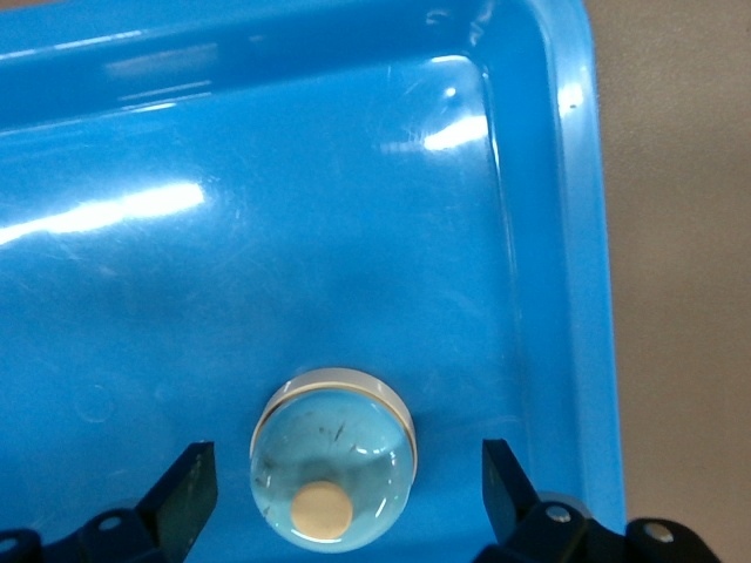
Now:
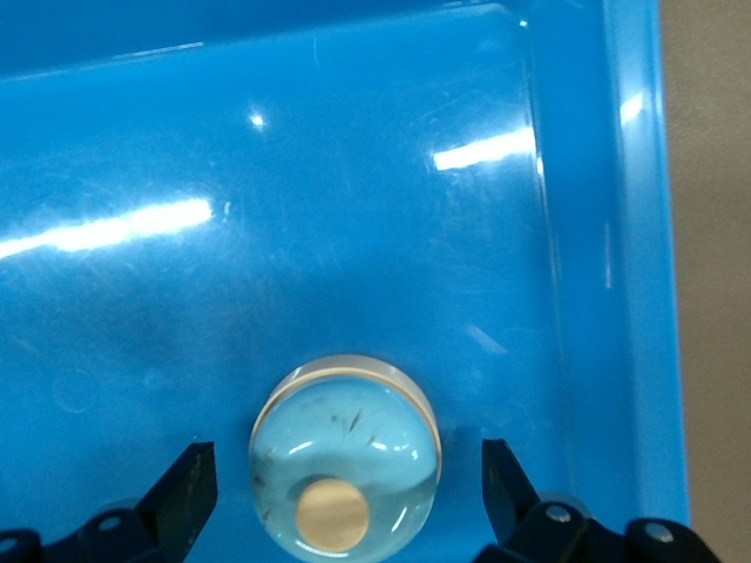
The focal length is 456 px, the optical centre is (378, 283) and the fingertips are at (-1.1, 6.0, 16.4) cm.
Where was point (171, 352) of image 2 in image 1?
[178, 369]
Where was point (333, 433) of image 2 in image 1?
[321, 442]
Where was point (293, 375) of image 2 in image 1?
[286, 388]
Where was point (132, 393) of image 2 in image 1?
[144, 404]
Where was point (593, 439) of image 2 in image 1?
[547, 434]
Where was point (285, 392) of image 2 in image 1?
[280, 403]
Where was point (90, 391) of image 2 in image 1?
[107, 403]
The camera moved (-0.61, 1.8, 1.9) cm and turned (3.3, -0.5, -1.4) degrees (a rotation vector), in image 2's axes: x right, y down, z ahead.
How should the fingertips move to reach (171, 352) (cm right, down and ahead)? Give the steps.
In image 1: (178, 369)
Lens distortion: small
Without the rotation = (178, 369) rotated by (-3.3, 0.5, 1.4) degrees = (178, 391)
Parallax in y = 391 - 352 = 39 px
Pixels from centre = 391 - 283 = 108 px
Depth = (focal length * move down - pixels from centre * move ahead) / parallax = (456 * 1.8 - 108 * 1.9) / 39 = (820.8 - 205.2) / 39 = 615.6 / 39 = 15.8 cm
Right of the camera = (x - centre x) * depth / focal length = (171 - 378) * 15.8 / 456 = -7.2 cm
Down from the camera = (y - centre y) * depth / focal length = (352 - 283) * 15.8 / 456 = 2.4 cm
From the fingertips = (right, down, depth) - fingertips = (-7.2, 2.4, 15.8) - (-1.1, 6.0, 16.4) = (-6.1, -3.6, -0.6) cm
Between the fingers? no
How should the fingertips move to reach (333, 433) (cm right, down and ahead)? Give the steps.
In image 1: (321, 442)
Lens distortion: small
Without the rotation = (321, 442) rotated by (-3.3, 0.5, 1.4) degrees = (320, 470)
Parallax in y = 470 - 433 = 37 px
Pixels from centre = 470 - 283 = 187 px
Depth = (focal length * move down - pixels from centre * move ahead) / parallax = (456 * 1.8 - 187 * 1.9) / 37 = (820.8 - 355.3) / 37 = 465.5 / 37 = 12.6 cm
Right of the camera = (x - centre x) * depth / focal length = (333 - 378) * 12.6 / 456 = -1.2 cm
Down from the camera = (y - centre y) * depth / focal length = (433 - 283) * 12.6 / 456 = 4.1 cm
From the fingertips = (right, down, depth) - fingertips = (-1.2, 4.1, 12.6) - (-1.1, 6.0, 16.4) = (-0.1, -1.9, -3.8) cm
Between the fingers? no
